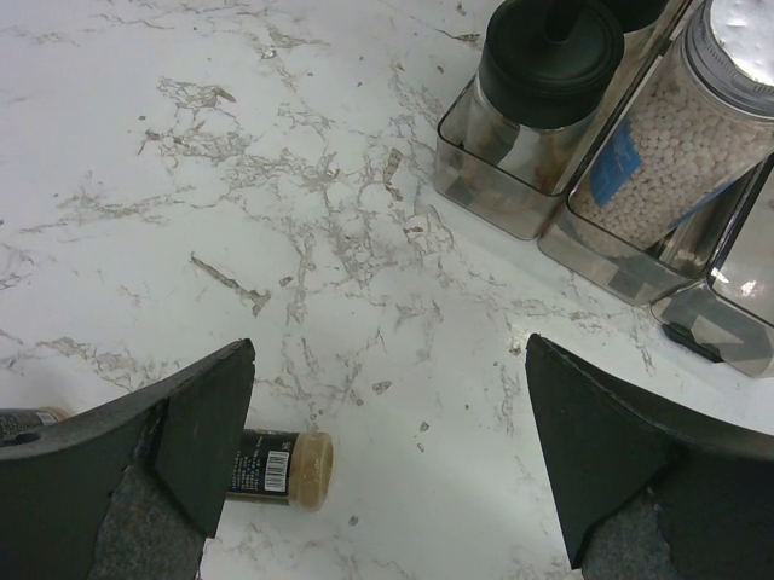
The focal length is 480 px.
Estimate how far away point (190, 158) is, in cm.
32.9
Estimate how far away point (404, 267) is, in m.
0.301
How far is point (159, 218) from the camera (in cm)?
31.7
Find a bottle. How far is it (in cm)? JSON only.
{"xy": [281, 468], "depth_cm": 23.5}
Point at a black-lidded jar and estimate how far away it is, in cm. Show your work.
Position in the image: (544, 77)
Edge pixels: (483, 54), (594, 109)
Size in pixels = sqrt((594 - 483)^2 + (109 - 54)^2) = 124 px
Physical size ≈ 5.7 cm
Distance = focal length * physical size / size in pixels = 480 * 5.7 / 124 = 22.1 cm
